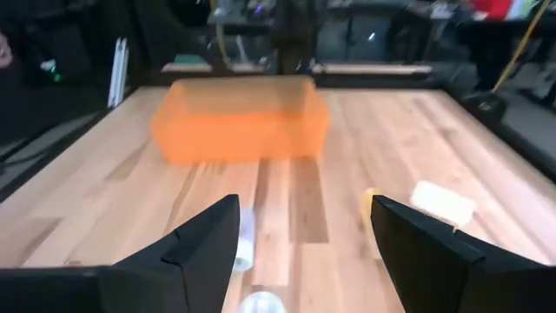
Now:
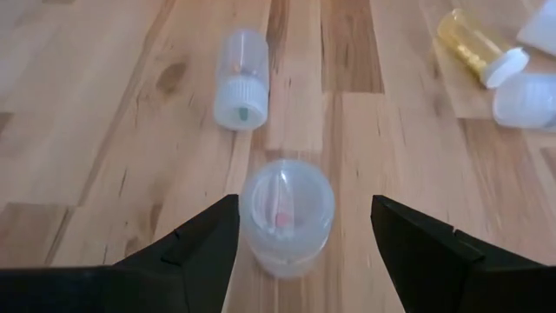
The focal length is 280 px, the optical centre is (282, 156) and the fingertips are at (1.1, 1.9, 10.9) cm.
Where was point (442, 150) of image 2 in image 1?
[365, 283]
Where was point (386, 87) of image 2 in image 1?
[330, 238]
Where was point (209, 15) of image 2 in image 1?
[216, 188]
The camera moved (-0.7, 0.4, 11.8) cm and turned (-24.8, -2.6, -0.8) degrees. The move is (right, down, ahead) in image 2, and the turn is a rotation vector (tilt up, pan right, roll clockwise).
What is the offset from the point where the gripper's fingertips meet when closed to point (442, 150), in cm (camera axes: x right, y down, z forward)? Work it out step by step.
Match in image 1: (365, 283)
Lens distortion: small
Corrected for the turn = (365, 283) rotated by (24.8, 2.6, 0.8) degrees = (370, 156)
Parallax in x = 370 - 442 = -72 px
Pixels from centre = 370 - 282 = 88 px
Depth = (focal length · move right - pixels from centre · move ahead) / parallax = (280 · (-0.7) - 88 · 11.8) / (-72) = (-196 - 1038.4) / (-72) = -1234.4 / (-72) = 17.1 cm
Right of the camera = (x - centre x) · depth / focal length = (442 - 282) · 17.1 / 280 = 9.8 cm
Down from the camera = (y - centre y) · depth / focal length = (150 - 156) · 17.1 / 280 = -0.4 cm
Offset = (right, down, depth) - fingertips = (9.8, -0.4, 17.1) - (1.1, 1.9, 10.9) = (8.7, -2.3, 6.2) cm
Is that point where the fingertips would close? no
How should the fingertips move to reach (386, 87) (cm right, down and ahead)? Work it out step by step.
Match in image 1: (330, 238)
Lens distortion: small
Corrected for the turn = (330, 238) rotated by (24.8, 2.6, 0.8) degrees = (341, 115)
Parallax in x = 341 - 386 = -45 px
Pixels from centre = 341 - 282 = 59 px
Depth = (focal length · move right - pixels from centre · move ahead) / parallax = (280 · (-0.7) - 59 · 11.8) / (-45) = (-196 - 696.2) / (-45) = -892.2 / (-45) = 19.8 cm
Right of the camera = (x - centre x) · depth / focal length = (386 - 282) · 19.8 / 280 = 7.4 cm
Down from the camera = (y - centre y) · depth / focal length = (87 - 156) · 19.8 / 280 = -4.9 cm
Offset = (right, down, depth) - fingertips = (7.4, -4.9, 19.8) - (1.1, 1.9, 10.9) = (6.3, -6.8, 8.9) cm
Is that point where the fingertips would close? no
